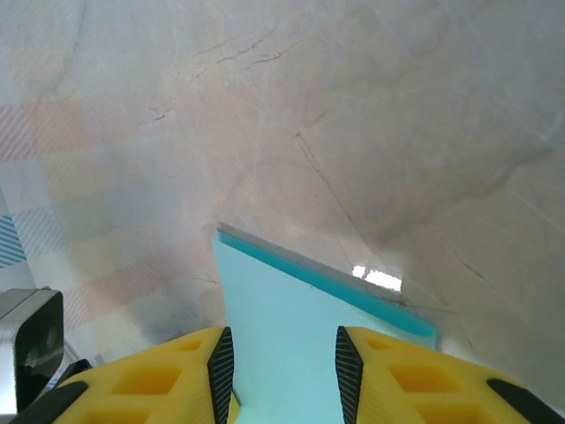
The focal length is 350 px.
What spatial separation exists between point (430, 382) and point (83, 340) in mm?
488

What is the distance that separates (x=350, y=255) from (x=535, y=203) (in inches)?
1.94

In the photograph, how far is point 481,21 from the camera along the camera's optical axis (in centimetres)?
6.7

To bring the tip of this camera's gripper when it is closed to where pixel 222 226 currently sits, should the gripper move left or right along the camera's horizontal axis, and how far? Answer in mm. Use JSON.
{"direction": "left", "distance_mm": 25}

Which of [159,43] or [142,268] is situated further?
[142,268]

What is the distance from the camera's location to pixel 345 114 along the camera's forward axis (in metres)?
0.093

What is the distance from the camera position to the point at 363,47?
0.084 meters

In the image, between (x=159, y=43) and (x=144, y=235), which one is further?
(x=144, y=235)

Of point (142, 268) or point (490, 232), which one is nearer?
point (490, 232)

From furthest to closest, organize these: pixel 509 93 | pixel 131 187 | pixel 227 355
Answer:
pixel 131 187 > pixel 227 355 > pixel 509 93

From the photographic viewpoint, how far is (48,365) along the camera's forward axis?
0.547ft

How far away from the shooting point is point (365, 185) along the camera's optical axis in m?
0.095

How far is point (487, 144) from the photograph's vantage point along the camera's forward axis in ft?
0.237

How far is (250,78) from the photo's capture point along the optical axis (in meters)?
0.112

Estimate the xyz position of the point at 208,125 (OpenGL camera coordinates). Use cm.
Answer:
(-2.7, 3.4, -13.4)

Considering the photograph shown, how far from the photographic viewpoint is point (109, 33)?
0.164 metres

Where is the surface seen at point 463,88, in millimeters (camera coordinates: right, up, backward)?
(39, 26, -72)

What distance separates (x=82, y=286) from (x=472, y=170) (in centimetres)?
38.5

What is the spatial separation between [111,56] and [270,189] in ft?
0.377

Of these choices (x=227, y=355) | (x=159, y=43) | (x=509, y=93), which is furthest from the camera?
(x=159, y=43)

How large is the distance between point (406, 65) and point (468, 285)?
5.4 cm

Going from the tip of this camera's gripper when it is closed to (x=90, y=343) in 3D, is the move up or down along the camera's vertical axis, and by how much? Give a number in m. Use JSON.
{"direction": "down", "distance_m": 0.122}

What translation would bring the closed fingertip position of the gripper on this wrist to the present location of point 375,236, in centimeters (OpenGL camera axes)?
(2.6, 2.9, -0.5)

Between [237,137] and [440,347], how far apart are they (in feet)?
0.302

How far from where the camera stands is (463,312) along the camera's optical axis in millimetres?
87

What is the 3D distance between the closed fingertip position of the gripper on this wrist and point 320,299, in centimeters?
3.1

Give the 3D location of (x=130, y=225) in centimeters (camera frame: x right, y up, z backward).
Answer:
(-9.3, -0.8, -21.8)
